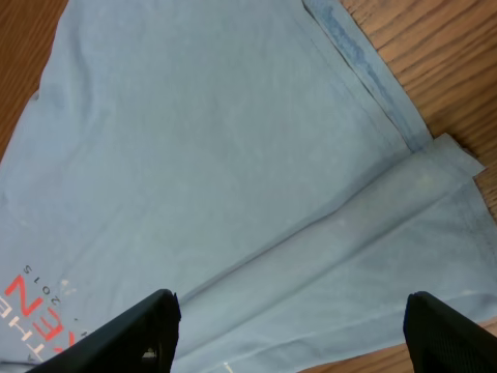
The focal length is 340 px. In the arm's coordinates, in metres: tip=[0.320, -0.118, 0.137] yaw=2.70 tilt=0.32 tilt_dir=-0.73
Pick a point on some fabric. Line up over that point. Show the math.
Fabric: pixel (228, 172)
Where the gripper would land: (357, 170)
Gap right in the image ≈ -0.098 m
Gap up in the image ≈ -0.012 m
Image right, in the arm's axes = (cos(yaw), sin(yaw)) = (cos(2.70), sin(2.70)) = (-0.904, 0.427)
Image up, in the arm's axes = (-sin(yaw), cos(yaw)) = (-0.427, -0.904)
Move = gap right × image right + gap up × image up = -0.098 × (-0.904, 0.427) + (-0.012) × (-0.427, -0.904) = (0.094, -0.031) m
Goal = tip + move = (0.320, -0.118) + (0.094, -0.031) = (0.414, -0.149) m
Distance to move = √(0.094² + (-0.031)²) = 0.099 m
Lined up already (within 0.02 m)? 0.099 ≥ 0.02, so no
